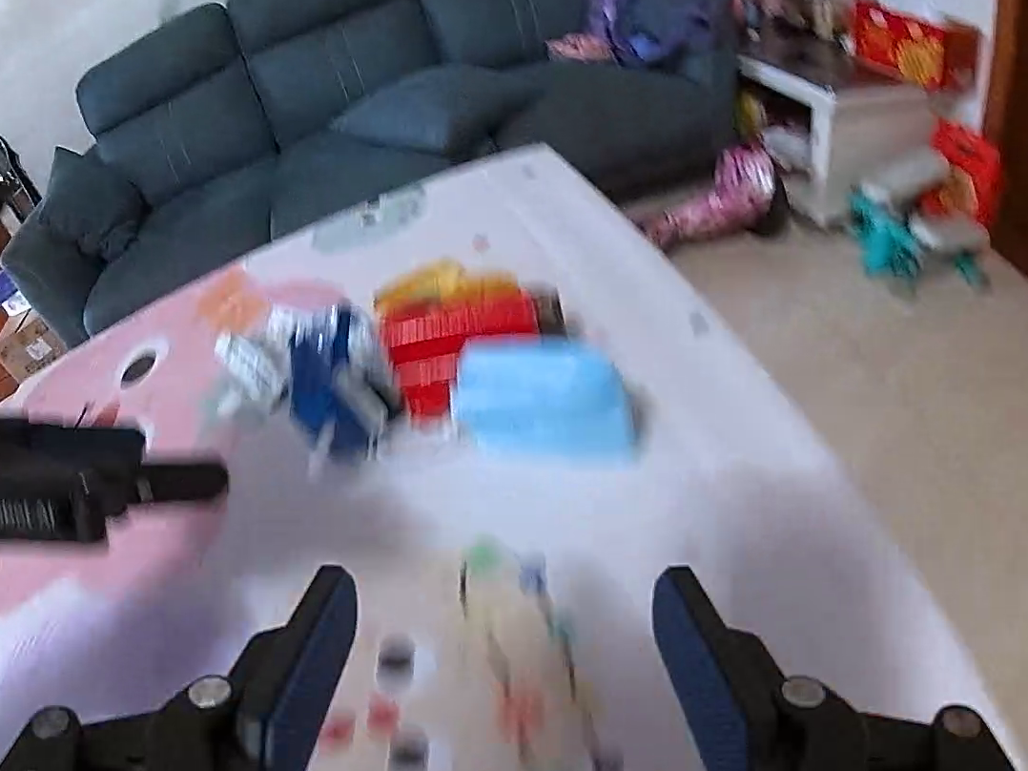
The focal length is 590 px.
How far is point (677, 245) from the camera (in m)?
1.451
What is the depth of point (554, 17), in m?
1.481
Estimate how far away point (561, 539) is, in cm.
25.9
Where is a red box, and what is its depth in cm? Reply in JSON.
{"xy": [933, 56], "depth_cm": 96.2}
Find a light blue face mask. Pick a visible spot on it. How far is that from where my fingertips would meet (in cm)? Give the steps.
Where the fingertips would meet: pixel (510, 585), depth: about 12.9 cm
Light blue face mask: pixel (530, 397), depth: about 24.5 cm
Forward = object depth - fingertip depth = 24.5 - 12.9 = 11.6 cm
Right of the fingertips: about 1.0 cm
Down from the fingertips: about -4.8 cm
Straight-line distance = sqrt(forward^2 + right^2 + down^2) = sqrt(11.6^2 + 1.0^2 + (-4.8)^2) = 12.6 cm
